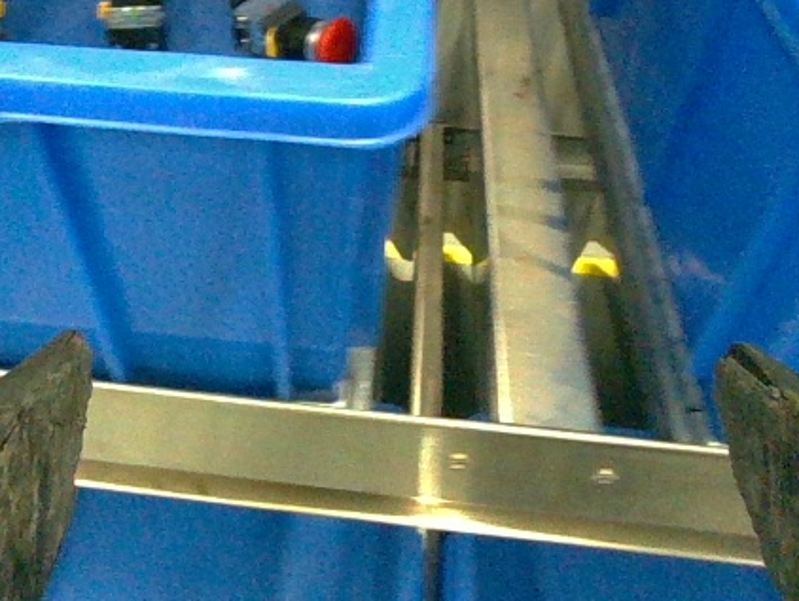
1. The crossbar located at <290, 442>: how far in front of the fingers, along the direction the hand points? A rough figure will do.
approximately 121 millimeters
2. The blue bin located at <99, 90>: how far in front of the fingers, along the direction the hand points? A rough figure will do.
approximately 101 millimeters
3. If the end effector should aim straight at the crossbar located at <290, 442>, what in-plane move is needed? A rough figure will do.
21 millimeters to the left, then 153 millimeters down
4. The gripper must shift which way to line up with the blue bin located at <99, 90>, left or right?
left
